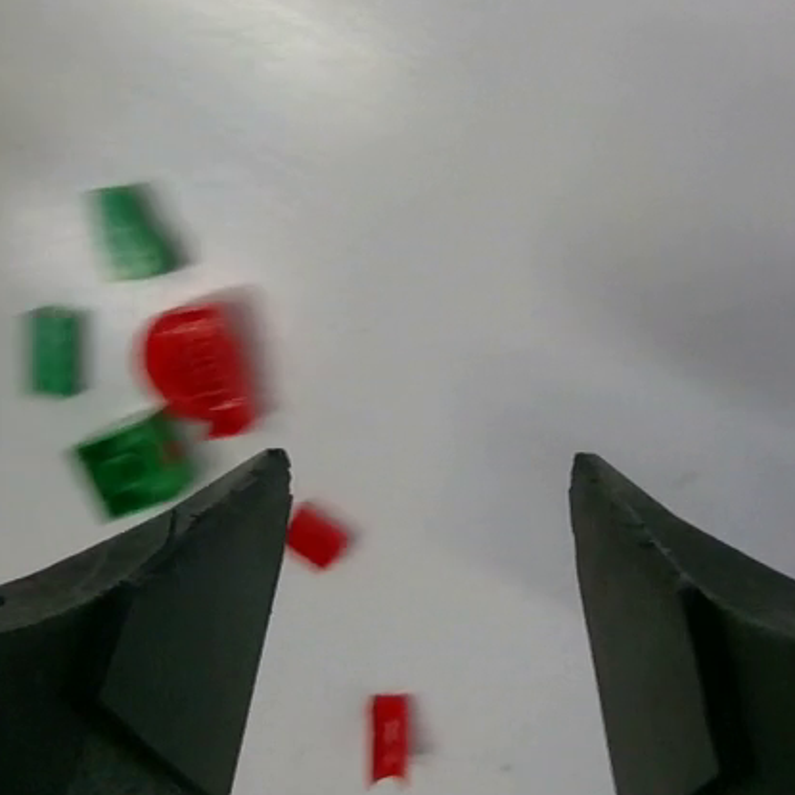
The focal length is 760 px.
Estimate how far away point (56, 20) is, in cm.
24.2
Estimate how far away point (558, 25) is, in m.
0.236
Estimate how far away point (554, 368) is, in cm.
26.8
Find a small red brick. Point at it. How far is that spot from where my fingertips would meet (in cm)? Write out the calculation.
Where the fingertips would meet: pixel (427, 469), depth ≈ 14.9 cm
Small red brick: pixel (389, 736), depth ≈ 30.9 cm
Ahead = object depth - fingertip depth = 30.9 - 14.9 = 16.0 cm
Right of the fingertips ≈ -2.1 cm
Down from the fingertips ≈ 13.1 cm
Distance = √(ahead² + right² + down²) = √(16.0² + (-2.1)² + 13.1²) = 20.8 cm
